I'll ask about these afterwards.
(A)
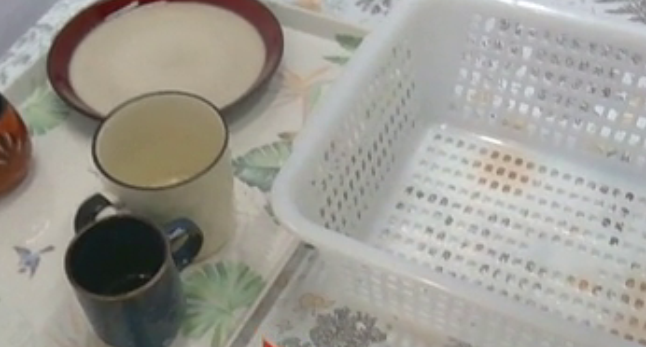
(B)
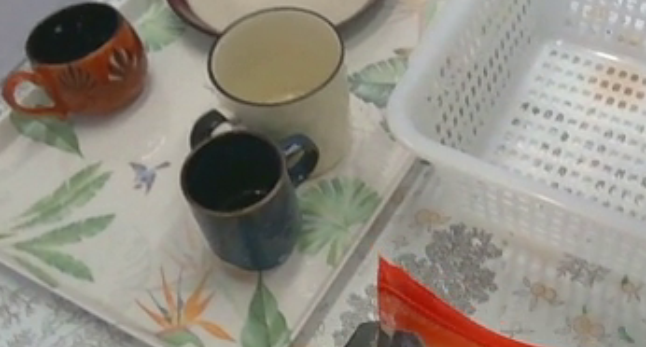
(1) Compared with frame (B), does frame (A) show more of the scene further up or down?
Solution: up
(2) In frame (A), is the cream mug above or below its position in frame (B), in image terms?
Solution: below
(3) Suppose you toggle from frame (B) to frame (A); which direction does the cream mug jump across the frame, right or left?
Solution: left
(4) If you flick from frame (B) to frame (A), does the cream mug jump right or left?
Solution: left
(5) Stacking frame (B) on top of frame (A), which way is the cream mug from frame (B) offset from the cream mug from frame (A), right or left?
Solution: right
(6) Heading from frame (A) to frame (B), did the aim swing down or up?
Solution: down
